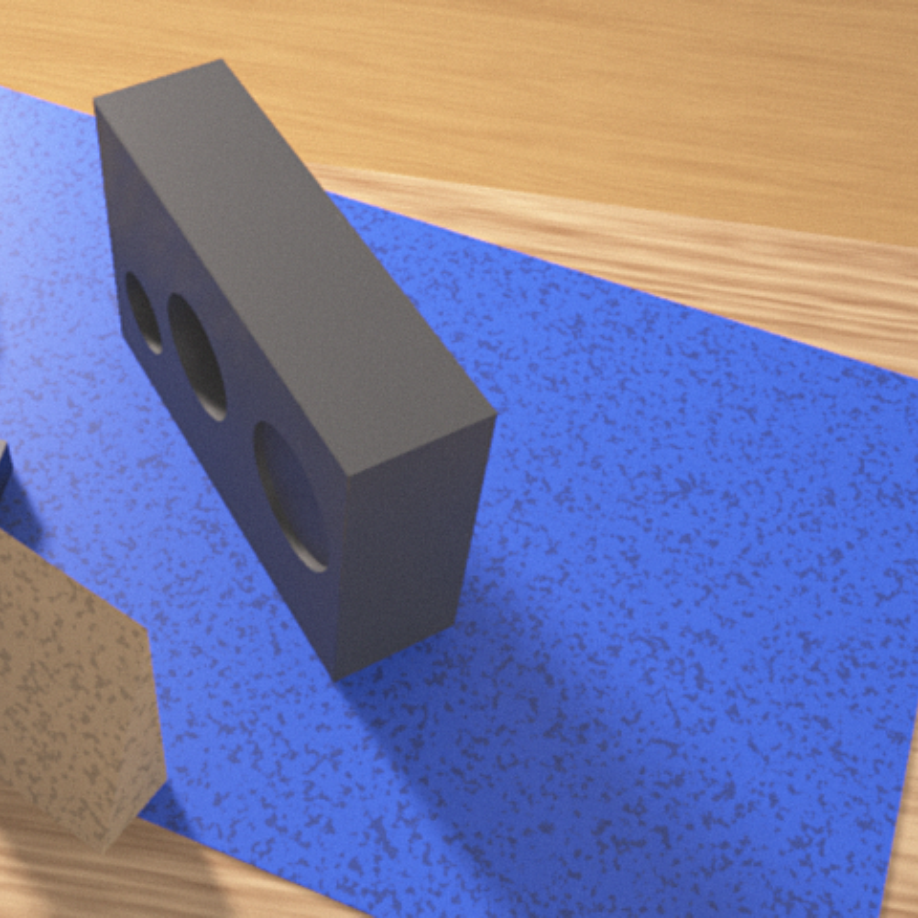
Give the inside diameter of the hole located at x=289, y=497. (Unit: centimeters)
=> 4.6 cm
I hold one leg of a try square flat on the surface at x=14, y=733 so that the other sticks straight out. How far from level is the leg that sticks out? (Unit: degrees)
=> 18°
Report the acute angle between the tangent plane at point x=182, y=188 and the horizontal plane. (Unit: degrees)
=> 0°
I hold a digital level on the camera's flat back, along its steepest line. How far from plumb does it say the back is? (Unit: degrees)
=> 52°
